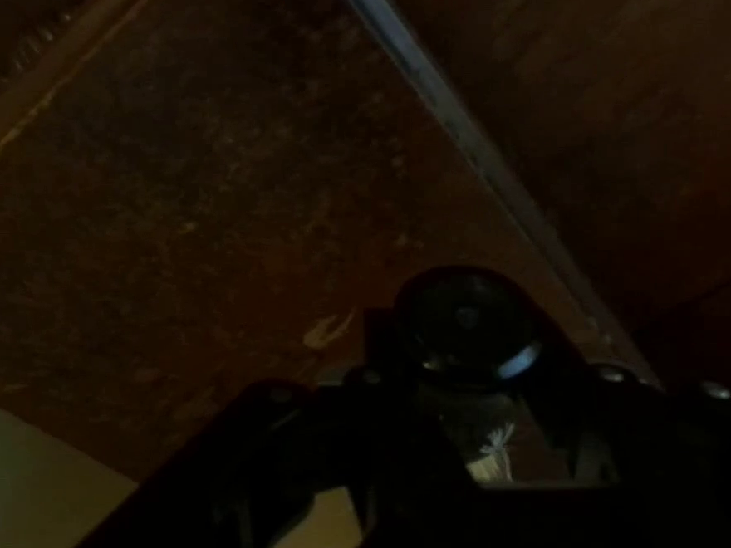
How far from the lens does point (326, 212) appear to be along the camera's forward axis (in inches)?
8.64

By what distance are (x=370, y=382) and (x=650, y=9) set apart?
27.8cm

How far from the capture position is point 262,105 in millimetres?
193

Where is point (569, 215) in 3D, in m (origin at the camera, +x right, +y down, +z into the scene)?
(0.127, -0.037, 0.384)

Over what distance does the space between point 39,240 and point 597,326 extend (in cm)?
22.8

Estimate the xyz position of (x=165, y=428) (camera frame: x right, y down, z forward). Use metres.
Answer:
(-0.094, 0.073, 0.284)

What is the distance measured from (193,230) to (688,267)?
1.136 ft

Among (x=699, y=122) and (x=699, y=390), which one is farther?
(x=699, y=122)

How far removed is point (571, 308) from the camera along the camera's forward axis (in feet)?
0.85

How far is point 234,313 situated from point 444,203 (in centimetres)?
9.4

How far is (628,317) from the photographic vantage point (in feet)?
1.46

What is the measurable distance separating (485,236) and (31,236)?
165 millimetres

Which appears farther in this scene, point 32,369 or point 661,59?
point 661,59

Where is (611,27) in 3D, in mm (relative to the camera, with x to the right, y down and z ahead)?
(124, -125, 313)

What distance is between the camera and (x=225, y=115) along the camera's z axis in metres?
0.19

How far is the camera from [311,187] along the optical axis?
0.21 m

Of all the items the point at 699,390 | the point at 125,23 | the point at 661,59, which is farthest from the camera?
the point at 661,59

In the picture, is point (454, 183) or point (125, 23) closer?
point (125, 23)

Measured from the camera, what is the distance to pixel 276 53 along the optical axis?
183mm

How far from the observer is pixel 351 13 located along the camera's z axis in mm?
178

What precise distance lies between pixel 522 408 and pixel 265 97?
0.394 ft

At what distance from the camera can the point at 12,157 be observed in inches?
7.71

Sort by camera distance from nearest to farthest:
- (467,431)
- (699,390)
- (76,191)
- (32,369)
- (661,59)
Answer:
(699,390), (467,431), (76,191), (32,369), (661,59)
